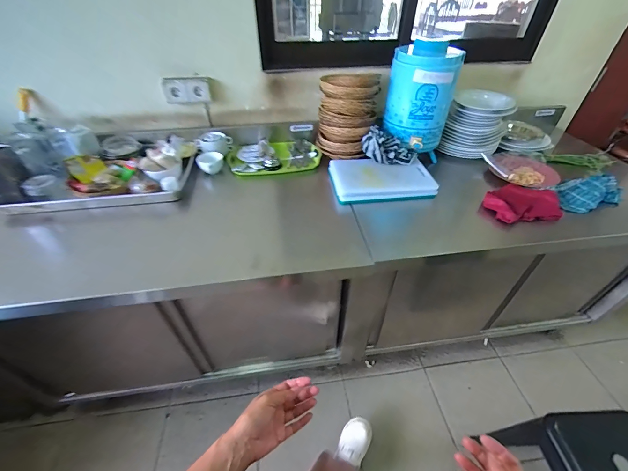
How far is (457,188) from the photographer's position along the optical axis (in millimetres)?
1156

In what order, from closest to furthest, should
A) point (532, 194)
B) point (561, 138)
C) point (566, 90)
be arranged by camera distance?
point (532, 194)
point (566, 90)
point (561, 138)

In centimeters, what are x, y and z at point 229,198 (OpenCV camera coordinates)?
(-36.8, -16.1, 124.4)

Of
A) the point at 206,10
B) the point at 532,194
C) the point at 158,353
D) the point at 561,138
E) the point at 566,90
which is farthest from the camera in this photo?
the point at 158,353

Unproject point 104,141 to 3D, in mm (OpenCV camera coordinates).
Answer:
(-779, -350, 1061)

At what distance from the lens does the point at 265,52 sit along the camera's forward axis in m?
1.149

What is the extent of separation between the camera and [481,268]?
114.5 cm

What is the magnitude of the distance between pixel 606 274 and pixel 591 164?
1.420 ft

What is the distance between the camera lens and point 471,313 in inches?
47.51

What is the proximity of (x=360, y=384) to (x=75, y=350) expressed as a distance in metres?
1.376

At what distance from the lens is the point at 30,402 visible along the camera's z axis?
1.389m

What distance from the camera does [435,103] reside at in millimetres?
992

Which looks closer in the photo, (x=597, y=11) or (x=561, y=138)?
(x=597, y=11)

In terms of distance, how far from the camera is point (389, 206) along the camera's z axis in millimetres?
1030

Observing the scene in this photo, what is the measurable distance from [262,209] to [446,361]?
3.742 ft

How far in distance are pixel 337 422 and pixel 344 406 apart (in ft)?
0.229

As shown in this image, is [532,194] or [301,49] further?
[301,49]

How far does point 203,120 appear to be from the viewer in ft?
3.822

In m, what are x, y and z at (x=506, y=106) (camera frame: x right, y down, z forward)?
(0.722, -0.486, 1.068)

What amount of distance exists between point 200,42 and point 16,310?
3.631 ft

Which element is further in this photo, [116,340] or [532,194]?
[116,340]

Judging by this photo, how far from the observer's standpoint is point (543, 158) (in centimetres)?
115.5

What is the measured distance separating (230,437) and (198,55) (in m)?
1.343
